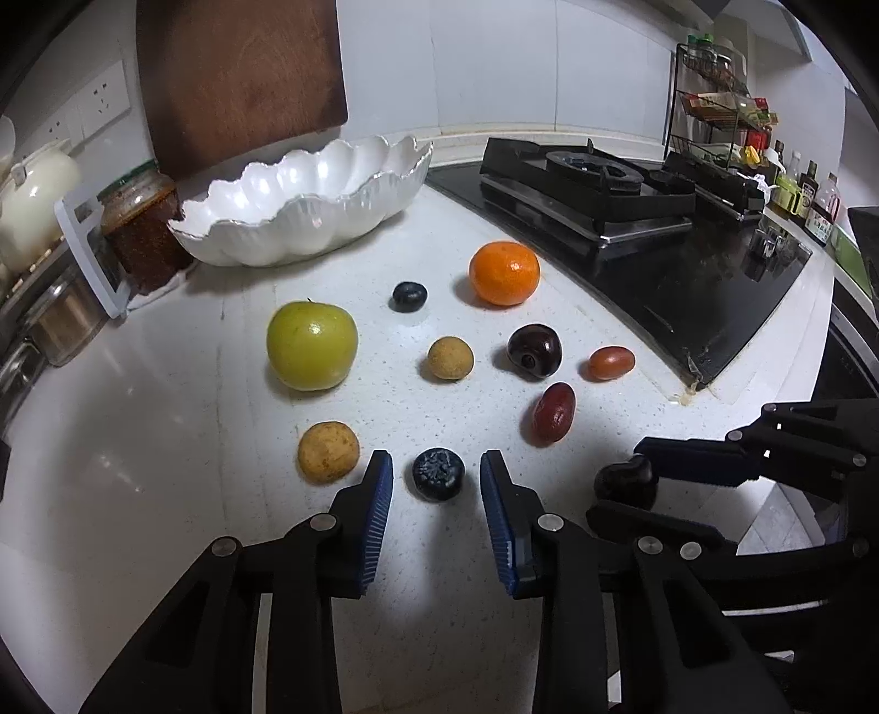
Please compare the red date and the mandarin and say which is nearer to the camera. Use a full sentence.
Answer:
Between the red date and the mandarin, the lens is nearest to the red date.
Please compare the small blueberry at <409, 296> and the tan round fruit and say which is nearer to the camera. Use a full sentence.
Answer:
Between the small blueberry at <409, 296> and the tan round fruit, the lens is nearest to the tan round fruit.
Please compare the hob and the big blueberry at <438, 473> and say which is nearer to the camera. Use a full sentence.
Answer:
Between the hob and the big blueberry at <438, 473>, the lens is nearest to the big blueberry.
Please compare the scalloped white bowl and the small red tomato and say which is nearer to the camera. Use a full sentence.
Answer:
Between the scalloped white bowl and the small red tomato, the lens is nearest to the small red tomato.
